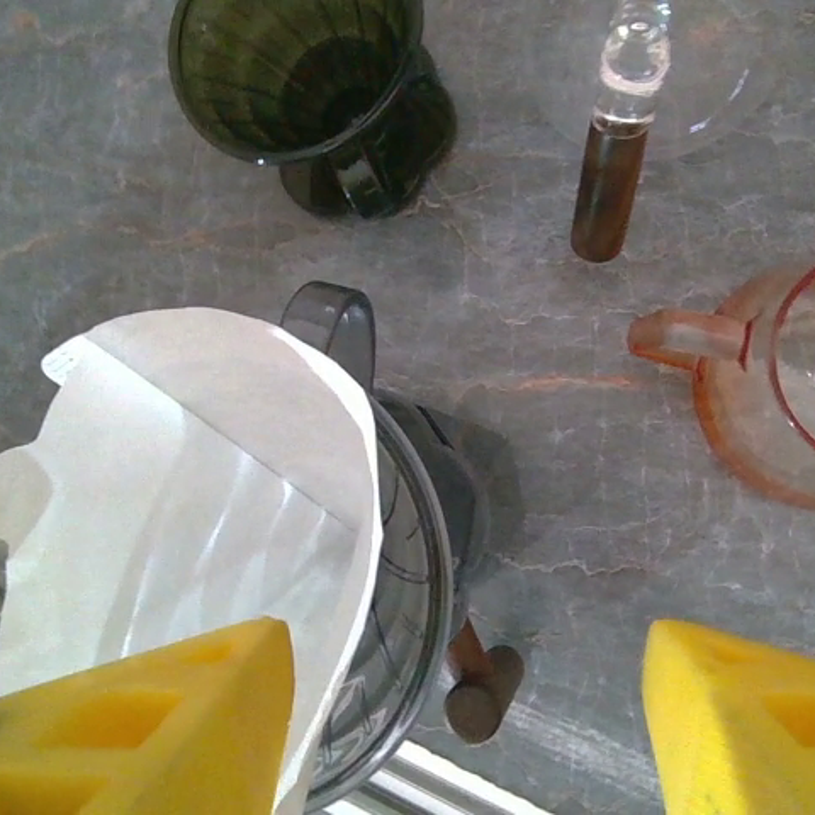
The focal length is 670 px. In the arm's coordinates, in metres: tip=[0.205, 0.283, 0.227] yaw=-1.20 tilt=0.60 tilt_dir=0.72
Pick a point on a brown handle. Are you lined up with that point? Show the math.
Brown handle: at (610, 162)
Where the gripper would land if lowered straight down: (574, 527)
Offset right in the image ≈ 0.019 m
Offset up in the image ≈ 0.132 m
Image right, in the arm's axes = (cos(yaw), sin(yaw)) = (cos(-1.20), sin(-1.20)) = (0.362, -0.932)
Image up, in the arm's axes = (-sin(yaw), cos(yaw)) = (0.932, 0.362)
Move = offset right * image right + offset up * image up = 0.019 * (0.362, -0.932) + 0.132 * (0.932, 0.362) = (0.130, 0.030) m
Goal = tip + move = (0.205, 0.283) + (0.130, 0.030) = (0.335, 0.313) m
Length of the move = sqrt(0.130^2 + 0.030^2) = 0.133 m
Lined up (within 0.02 m)? 0.133 >= 0.02, so no
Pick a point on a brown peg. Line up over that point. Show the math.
Brown peg: at (477, 680)
Where the gripper would land if lowered straight down: (574, 527)
Offset right in the image ≈ -0.027 m
Offset up in the image ≈ -0.045 m
Image right, in the arm's axes = (cos(yaw), sin(yaw)) = (cos(-1.20), sin(-1.20)) = (0.362, -0.932)
Image up, in the arm's axes = (-sin(yaw), cos(yaw)) = (0.932, 0.362)
Move = offset right * image right + offset up * image up = -0.027 * (0.362, -0.932) + (-0.045) * (0.932, 0.362) = (-0.052, 0.009) m
Goal = tip + move = (0.205, 0.283) + (-0.052, 0.009) = (0.153, 0.292) m
Length of the move = sqrt((-0.052)^2 + 0.009^2) = 0.053 m
Lined up to begin with (within 0.02 m)? 0.053 >= 0.02, so no
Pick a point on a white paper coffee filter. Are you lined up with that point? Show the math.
White paper coffee filter: at (189, 493)
Where the gripper would land if lowered straight down: (574, 527)
Offset right in the image ≈ -0.084 m
Offset up in the image ≈ 0.020 m
Image right, in the arm's axes = (cos(yaw), sin(yaw)) = (cos(-1.20), sin(-1.20)) = (0.362, -0.932)
Image up, in the arm's axes = (-sin(yaw), cos(yaw)) = (0.932, 0.362)
Move = offset right * image right + offset up * image up = -0.084 * (0.362, -0.932) + 0.020 * (0.932, 0.362) = (-0.012, 0.086) m
Goal = tip + move = (0.205, 0.283) + (-0.012, 0.086) = (0.193, 0.369) m
Length of the move = sqrt((-0.012)^2 + 0.086^2) = 0.087 m
Lined up (within 0.02 m)? 0.087 >= 0.02, so no
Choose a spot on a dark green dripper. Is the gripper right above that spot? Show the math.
Dark green dripper: at (299, 77)
Where the gripper would land if lowered straight down: (574, 527)
Offset right in the image ≈ -0.122 m
Offset up in the image ≈ 0.208 m
Image right, in the arm's axes = (cos(yaw), sin(yaw)) = (cos(-1.20), sin(-1.20)) = (0.362, -0.932)
Image up, in the arm's axes = (-sin(yaw), cos(yaw)) = (0.932, 0.362)
Move = offset right * image right + offset up * image up = -0.122 * (0.362, -0.932) + 0.208 * (0.932, 0.362) = (0.150, 0.189) m
Goal = tip + move = (0.205, 0.283) + (0.150, 0.189) = (0.355, 0.472) m
Length of the move = sqrt(0.150^2 + 0.189^2) = 0.241 m
Lined up (within 0.02 m)? 0.241 >= 0.02, so no
